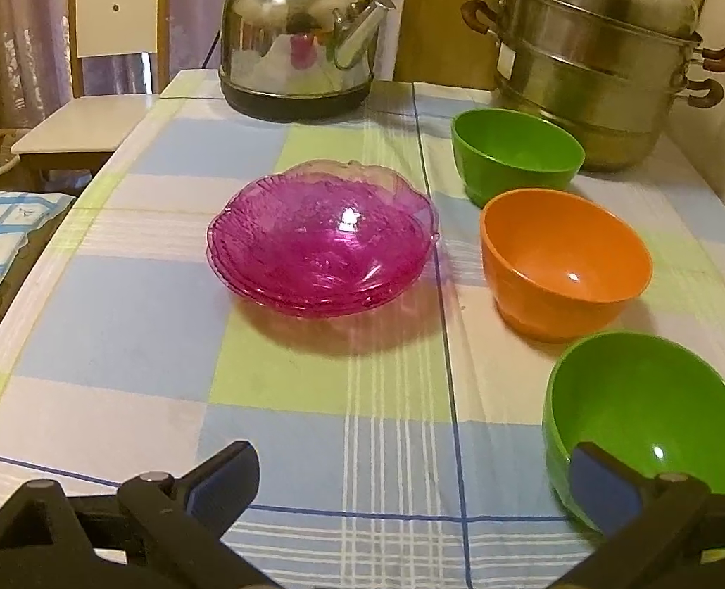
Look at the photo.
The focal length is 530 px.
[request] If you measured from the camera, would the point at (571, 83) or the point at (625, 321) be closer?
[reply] The point at (625, 321)
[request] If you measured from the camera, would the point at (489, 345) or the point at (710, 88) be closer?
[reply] The point at (489, 345)
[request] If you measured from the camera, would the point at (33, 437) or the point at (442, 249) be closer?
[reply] The point at (33, 437)
